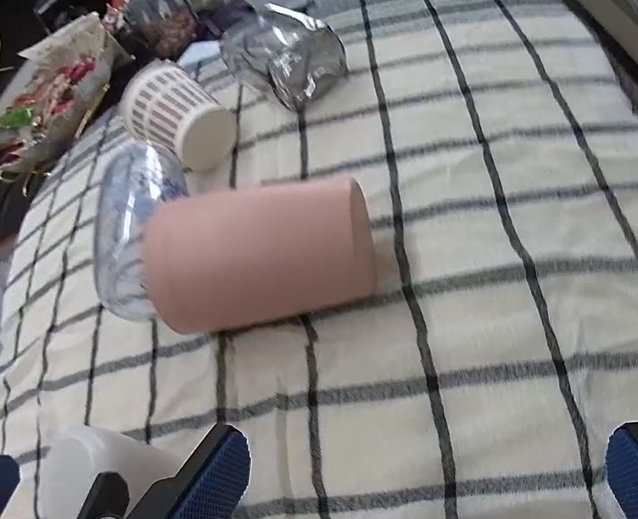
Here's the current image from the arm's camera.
Which of the spot at pixel column 560, row 494 and the spot at pixel column 54, row 381 is at the greater distance from the camera? The spot at pixel column 54, row 381
Which of the spot at pixel column 133, row 481 and the spot at pixel column 343, row 381 is at the greater distance from the camera? The spot at pixel column 343, row 381
Which of the spot at pixel column 84, row 398 and the spot at pixel column 210, row 332 is at the greater distance from the camera? The spot at pixel column 84, row 398
the depth at the spot at pixel column 566, row 90? ~0.275 m
